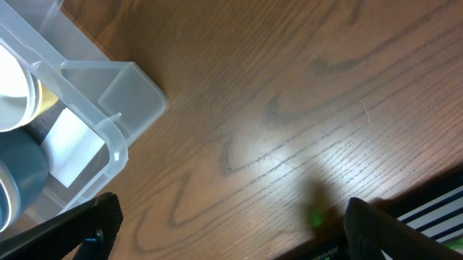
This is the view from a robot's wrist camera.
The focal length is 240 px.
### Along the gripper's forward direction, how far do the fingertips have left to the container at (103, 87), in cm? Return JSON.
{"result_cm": 21.8}

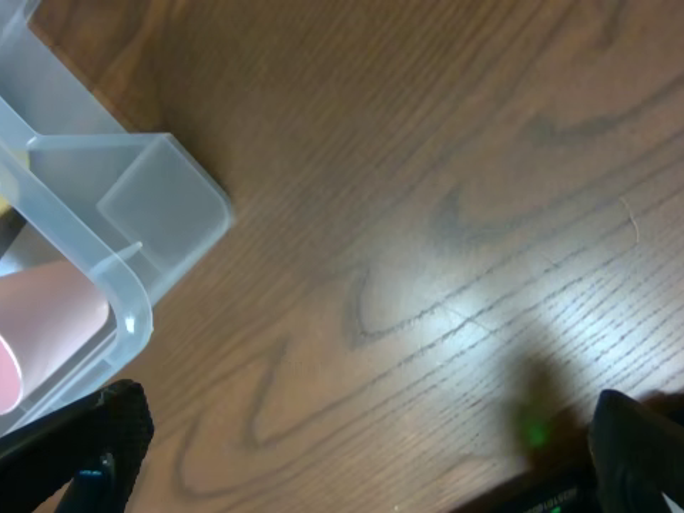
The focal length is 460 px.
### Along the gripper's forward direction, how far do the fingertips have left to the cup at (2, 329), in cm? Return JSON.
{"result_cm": 12.1}

